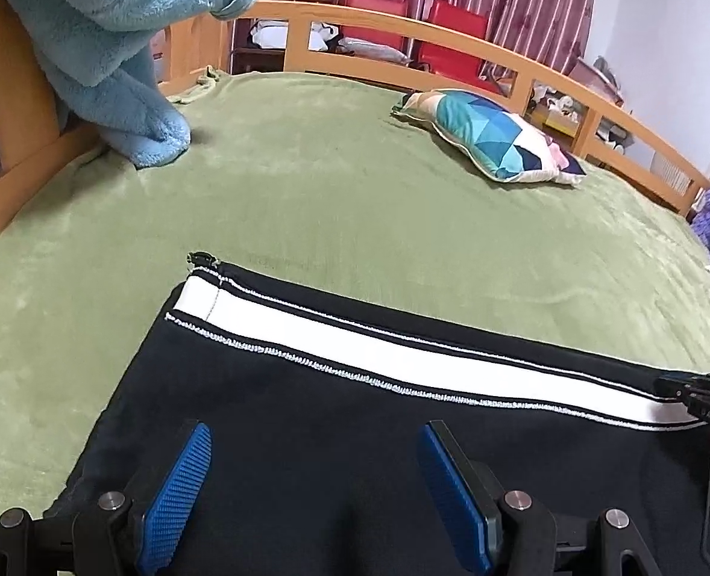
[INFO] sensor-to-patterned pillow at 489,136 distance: 0.603m
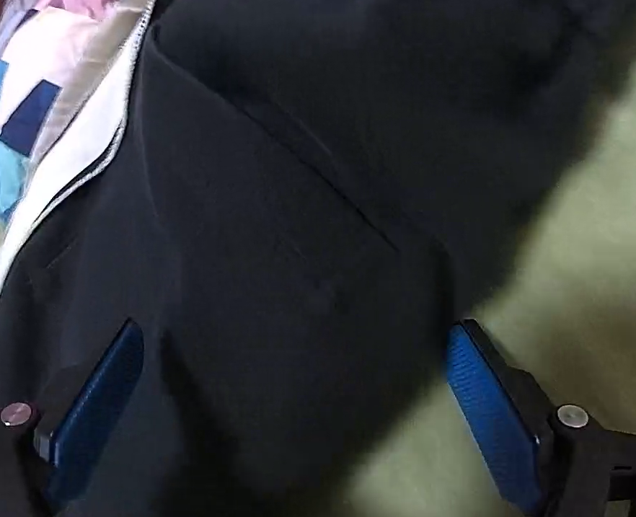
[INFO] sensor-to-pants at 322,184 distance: 0.108m
